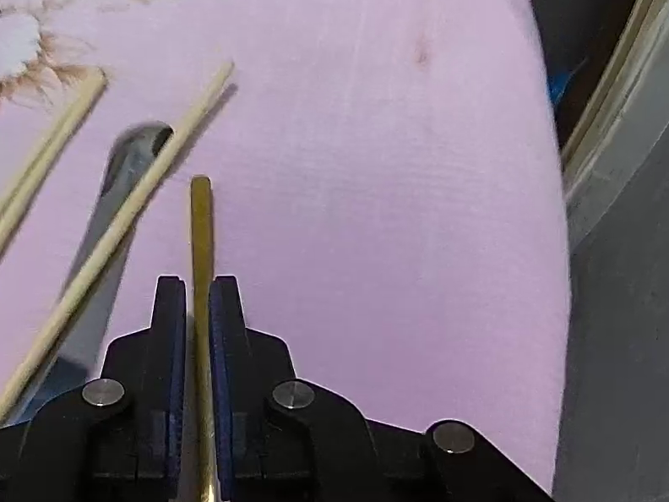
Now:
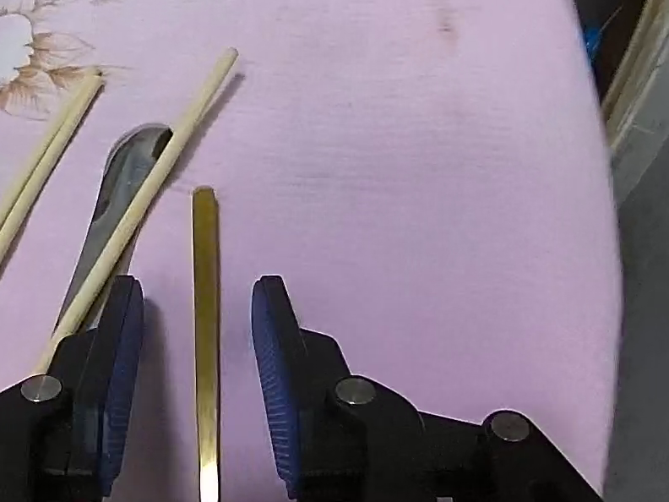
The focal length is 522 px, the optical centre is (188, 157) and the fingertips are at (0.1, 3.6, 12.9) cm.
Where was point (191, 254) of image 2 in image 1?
[187, 241]
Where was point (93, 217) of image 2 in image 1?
[96, 203]
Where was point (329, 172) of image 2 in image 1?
[313, 176]
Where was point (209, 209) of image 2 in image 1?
[206, 202]
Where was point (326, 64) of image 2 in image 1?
[313, 81]
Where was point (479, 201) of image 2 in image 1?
[444, 210]
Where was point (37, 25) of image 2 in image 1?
[44, 25]
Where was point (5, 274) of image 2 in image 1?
[9, 252]
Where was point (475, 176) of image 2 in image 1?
[442, 188]
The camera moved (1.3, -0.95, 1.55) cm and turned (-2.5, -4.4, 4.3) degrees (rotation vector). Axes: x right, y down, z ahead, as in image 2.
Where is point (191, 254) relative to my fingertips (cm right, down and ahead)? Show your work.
In image 1: (187, 241)
Lens distortion: small
With the camera's turn undone = (187, 241) rotated by (2.5, 4.4, -4.3) degrees = (232, 216)
Shift in x = 232 - 191 = 41 px
Pixels from centre = 232 - 188 = 44 px
Depth = (focal length * move right - pixels from centre * move ahead) / shift = (522 * 1.3 - 44 * 1.55) / 41 = (678.6 - 68.2) / 41 = 610.4 / 41 = 14.9 cm
Right of the camera = (x - centre x) * depth / focal length = (191 - 188) * 14.9 / 522 = 0.1 cm
Down from the camera = (y - centre y) * depth / focal length = (254 - 157) * 14.9 / 522 = 2.8 cm
From the fingertips = (right, down, depth) - fingertips = (0.1, 2.8, 14.9) - (0.1, 3.6, 12.9) = (0.0, -0.8, 2.0) cm
Between the fingers? no
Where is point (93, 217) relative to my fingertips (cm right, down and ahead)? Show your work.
In image 1: (96, 203)
Lens distortion: small
With the camera's turn undone = (96, 203) rotated by (2.5, 4.4, -4.3) degrees = (140, 185)
Shift in x = 140 - 93 = 47 px
Pixels from centre = 140 - 188 = -48 px
Depth = (focal length * move right - pixels from centre * move ahead) / shift = (522 * 1.3 - (-48) * 1.55) / 47 = (678.6 - (-74.4)) / 47 = 753 / 47 = 16.0 cm
Right of the camera = (x - centre x) * depth / focal length = (93 - 188) * 16.0 / 522 = -2.9 cm
Down from the camera = (y - centre y) * depth / focal length = (217 - 157) * 16.0 / 522 = 1.8 cm
From the fingertips = (right, down, depth) - fingertips = (-2.9, 1.8, 16.0) - (0.1, 3.6, 12.9) = (-3.0, -1.8, 3.1) cm
Between the fingers? no
